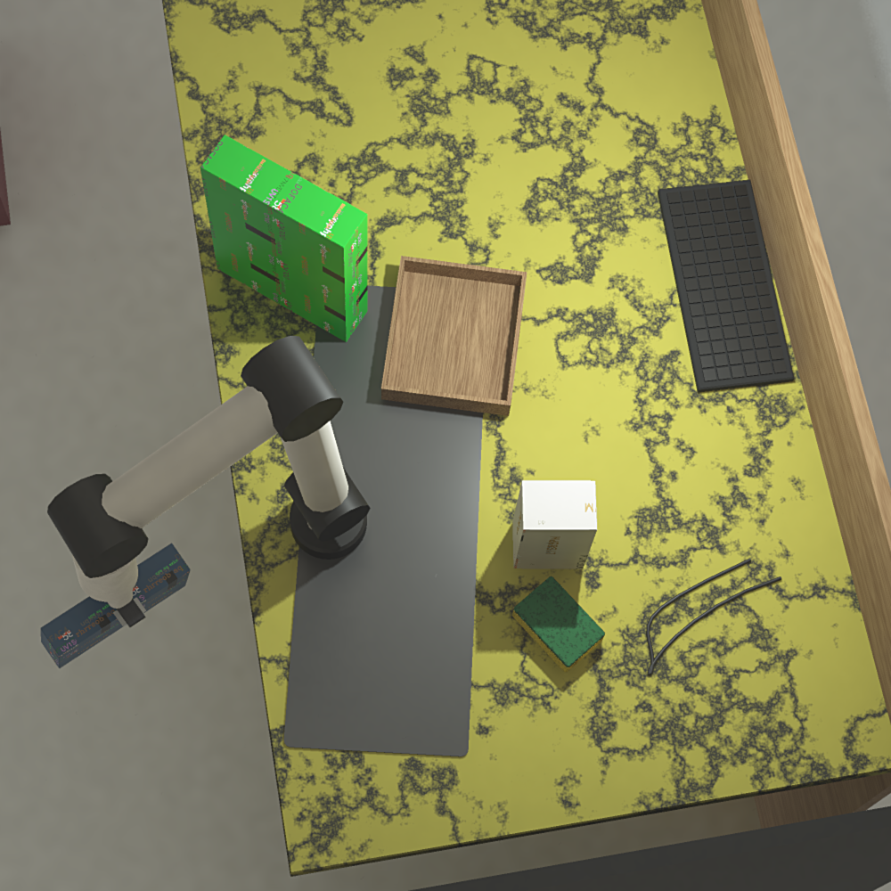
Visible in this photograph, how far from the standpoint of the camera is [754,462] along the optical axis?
2.48 m

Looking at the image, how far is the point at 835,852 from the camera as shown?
206.7 cm

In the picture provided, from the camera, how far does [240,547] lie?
327.8 cm

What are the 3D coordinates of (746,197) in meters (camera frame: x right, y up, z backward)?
(0.414, 0.341, -2.601)

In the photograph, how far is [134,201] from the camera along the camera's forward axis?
3506mm

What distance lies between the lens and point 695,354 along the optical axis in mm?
2518

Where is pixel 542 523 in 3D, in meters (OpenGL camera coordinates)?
(0.116, -0.094, -2.271)

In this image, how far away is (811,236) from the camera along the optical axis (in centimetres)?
240.8

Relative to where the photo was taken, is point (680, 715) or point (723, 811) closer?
point (680, 715)

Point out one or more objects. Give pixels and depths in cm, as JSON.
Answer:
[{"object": "box", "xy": [554, 524], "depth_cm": 227.1}]

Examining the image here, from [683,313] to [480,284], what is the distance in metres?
0.28

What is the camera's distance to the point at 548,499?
2.28 meters

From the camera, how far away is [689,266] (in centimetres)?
256.0

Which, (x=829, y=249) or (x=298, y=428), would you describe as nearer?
(x=298, y=428)

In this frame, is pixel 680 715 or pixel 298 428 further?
pixel 680 715

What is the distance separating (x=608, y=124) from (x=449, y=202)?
0.26m

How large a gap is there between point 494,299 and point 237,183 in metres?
0.43

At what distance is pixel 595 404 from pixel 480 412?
0.15 metres
